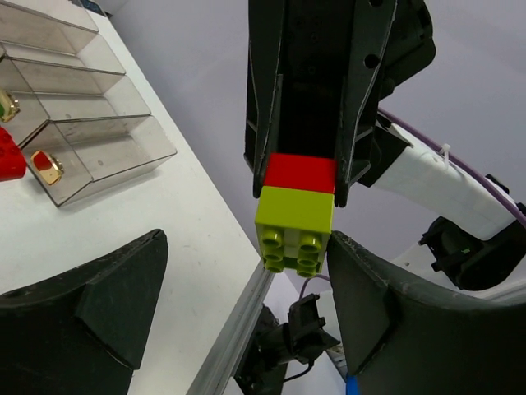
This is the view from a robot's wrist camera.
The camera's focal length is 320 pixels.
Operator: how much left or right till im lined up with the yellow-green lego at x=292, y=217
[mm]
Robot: 20 to the right
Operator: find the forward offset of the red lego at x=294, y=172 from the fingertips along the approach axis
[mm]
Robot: 20
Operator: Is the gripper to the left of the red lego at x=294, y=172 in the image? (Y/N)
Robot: Y
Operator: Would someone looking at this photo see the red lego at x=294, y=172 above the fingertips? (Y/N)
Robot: Y
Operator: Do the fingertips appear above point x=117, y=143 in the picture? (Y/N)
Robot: N
